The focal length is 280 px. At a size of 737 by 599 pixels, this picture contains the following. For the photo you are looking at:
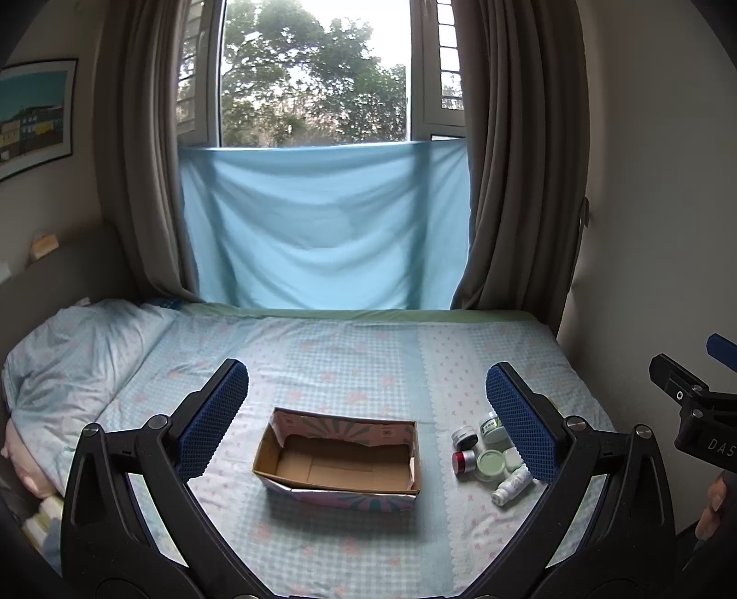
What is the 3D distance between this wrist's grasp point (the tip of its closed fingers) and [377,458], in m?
0.552

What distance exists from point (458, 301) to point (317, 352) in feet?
2.012

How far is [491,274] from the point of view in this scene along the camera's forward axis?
0.989m

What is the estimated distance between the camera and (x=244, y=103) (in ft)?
3.157

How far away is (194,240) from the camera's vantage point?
120.6 cm

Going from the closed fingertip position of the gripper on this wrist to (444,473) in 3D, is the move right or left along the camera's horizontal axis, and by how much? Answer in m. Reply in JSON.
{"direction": "right", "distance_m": 0.168}

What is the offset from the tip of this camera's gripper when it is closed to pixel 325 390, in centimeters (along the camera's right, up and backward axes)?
(-11.7, -25.9, -60.8)

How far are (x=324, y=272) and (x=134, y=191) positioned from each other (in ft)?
2.981

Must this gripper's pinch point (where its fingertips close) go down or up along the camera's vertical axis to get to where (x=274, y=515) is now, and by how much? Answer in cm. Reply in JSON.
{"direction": "down", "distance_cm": 43.6}

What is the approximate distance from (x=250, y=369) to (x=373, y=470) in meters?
0.481

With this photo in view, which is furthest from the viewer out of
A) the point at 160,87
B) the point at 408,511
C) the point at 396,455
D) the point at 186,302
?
the point at 186,302

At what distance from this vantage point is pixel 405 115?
99.3cm

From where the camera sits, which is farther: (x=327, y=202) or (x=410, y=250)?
(x=410, y=250)

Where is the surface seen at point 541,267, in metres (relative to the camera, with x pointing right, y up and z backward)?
(0.695, 0.064, -0.997)

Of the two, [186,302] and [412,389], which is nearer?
[412,389]

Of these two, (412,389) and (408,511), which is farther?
(412,389)

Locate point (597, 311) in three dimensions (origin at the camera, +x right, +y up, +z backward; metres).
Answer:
(0.839, -0.106, -0.792)

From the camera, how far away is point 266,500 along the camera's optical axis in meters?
0.438

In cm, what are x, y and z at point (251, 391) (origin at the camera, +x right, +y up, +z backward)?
(-33.1, -30.9, -71.8)

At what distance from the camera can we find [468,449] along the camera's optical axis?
21.83 inches

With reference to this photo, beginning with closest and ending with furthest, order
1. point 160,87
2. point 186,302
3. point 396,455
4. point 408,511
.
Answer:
point 408,511 < point 396,455 < point 160,87 < point 186,302

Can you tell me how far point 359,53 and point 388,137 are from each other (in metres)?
0.393

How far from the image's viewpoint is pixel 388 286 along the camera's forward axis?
1272 mm

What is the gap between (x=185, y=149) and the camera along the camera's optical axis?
0.986 m

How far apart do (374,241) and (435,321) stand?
1.359ft

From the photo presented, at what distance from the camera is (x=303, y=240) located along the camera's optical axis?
3.856 ft

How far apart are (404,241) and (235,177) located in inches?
30.47
